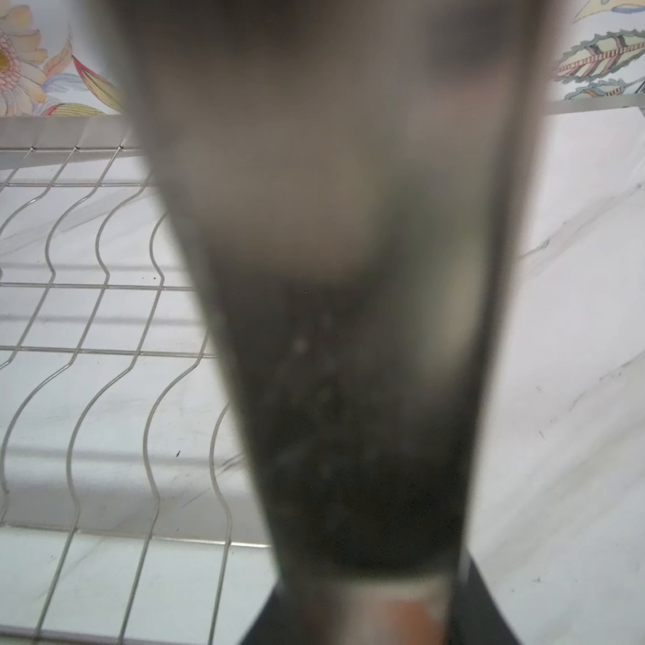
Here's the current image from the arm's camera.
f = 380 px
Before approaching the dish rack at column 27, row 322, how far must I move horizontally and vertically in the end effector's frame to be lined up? Left: 24.1 centimeters and down: 5.1 centimeters.
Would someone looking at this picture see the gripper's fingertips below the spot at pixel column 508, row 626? No.
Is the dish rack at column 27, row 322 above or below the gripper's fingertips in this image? Above.
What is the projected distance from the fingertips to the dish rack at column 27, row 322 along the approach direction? 16.6 centimeters.
